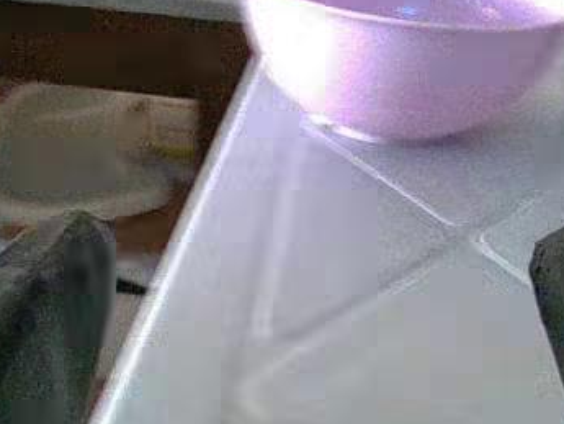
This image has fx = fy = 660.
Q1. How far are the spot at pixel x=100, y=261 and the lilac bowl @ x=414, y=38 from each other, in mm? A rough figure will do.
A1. Roughly 160 mm in a straight line.

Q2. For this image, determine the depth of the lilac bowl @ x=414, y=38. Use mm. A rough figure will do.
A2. Estimated at 221 mm.

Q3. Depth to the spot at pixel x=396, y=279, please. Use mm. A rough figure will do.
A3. The depth is 203 mm.

